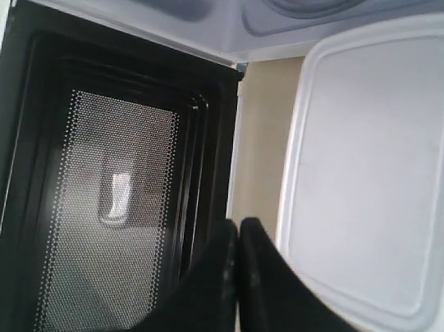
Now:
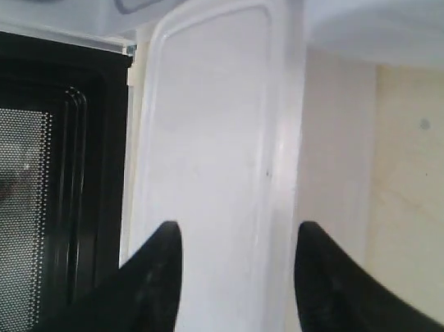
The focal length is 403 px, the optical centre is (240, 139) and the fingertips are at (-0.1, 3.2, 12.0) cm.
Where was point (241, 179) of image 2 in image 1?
[422, 163]
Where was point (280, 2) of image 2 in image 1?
out of view
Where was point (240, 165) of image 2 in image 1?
[420, 152]
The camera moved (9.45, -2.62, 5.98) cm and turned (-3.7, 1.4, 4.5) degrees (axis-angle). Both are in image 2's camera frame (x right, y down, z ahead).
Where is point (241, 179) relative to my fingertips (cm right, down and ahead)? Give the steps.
Match in image 1: (422, 163)
Lens distortion: small
With the camera's turn undone = (422, 163) rotated by (3.7, -1.4, -4.5) degrees = (410, 123)
Shift in x = 410 - 241 = 169 px
Pixels from centre = 410 - 240 = 170 px
Depth = (focal length · move right - pixels from centre · move ahead) / shift = (403 · 9.45 - 170 · 5.98) / 169 = (3808.35 - 1016.6) / 169 = 2791.75 / 169 = 16.5 cm
Right of the camera = (x - centre x) · depth / focal length = (241 - 240) · 16.5 / 403 = 0.0 cm
Down from the camera = (y - centre y) · depth / focal length = (179 - 139) · 16.5 / 403 = 1.6 cm
From the fingertips = (right, down, depth) - fingertips = (0.0, 1.6, 16.5) - (-0.1, 3.2, 12.0) = (0.1, -1.6, 4.5) cm
Between the fingers? no
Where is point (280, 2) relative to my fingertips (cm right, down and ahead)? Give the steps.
Match in image 1: out of view, so can't triangulate
Depth by eye ≈ 16.1 cm
Right of the camera = (x - centre x) · depth / focal length = (280 - 240) · 16.1 / 403 = 1.6 cm
Down from the camera = (y - centre y) · depth / focal length = (2 - 139) · 16.1 / 403 = -5.5 cm
From the fingertips = (right, down, depth) - fingertips = (1.6, -5.5, 16.1) - (-0.1, 3.2, 12.0) = (1.7, -8.7, 4.1) cm
Between the fingers? no
